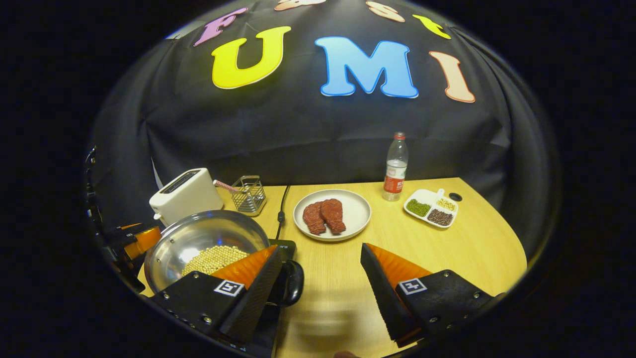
Query: Depth check: is pixel column 385, row 179 in front of pixel column 400, row 144 from the camera's point of view?
Result: Nope
Query: Checking: how far is pixel column 394, row 165 from my camera right now? Round it.
Result: Approx. 41 cm
Query: How much distance separates the camera from pixel column 318, row 216? Round it.
Result: Approx. 40 cm
Query: Report the point-to-point distance between pixel column 400, row 144 and pixel column 394, row 165. Round it.
Result: Approx. 7 cm
Query: Could you estimate how far pixel column 368, row 111 is from the camera? Round it.
Result: Approx. 46 cm
